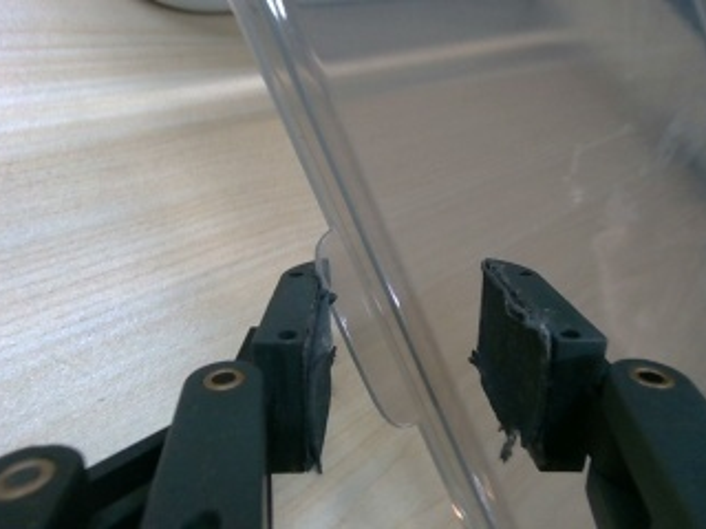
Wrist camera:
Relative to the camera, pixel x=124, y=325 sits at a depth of 4.6 in.
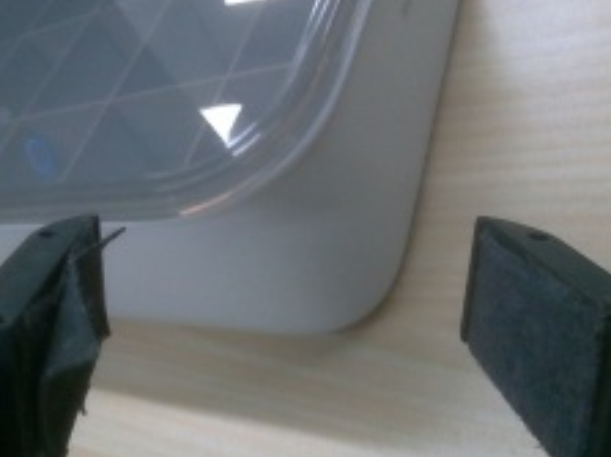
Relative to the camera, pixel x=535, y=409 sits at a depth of 3.4 in.
